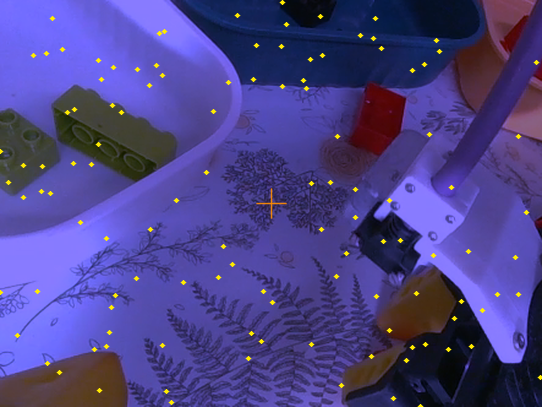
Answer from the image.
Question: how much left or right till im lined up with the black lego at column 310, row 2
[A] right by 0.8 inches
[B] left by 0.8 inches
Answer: B

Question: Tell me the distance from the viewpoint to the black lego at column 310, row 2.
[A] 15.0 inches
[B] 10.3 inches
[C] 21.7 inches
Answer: A

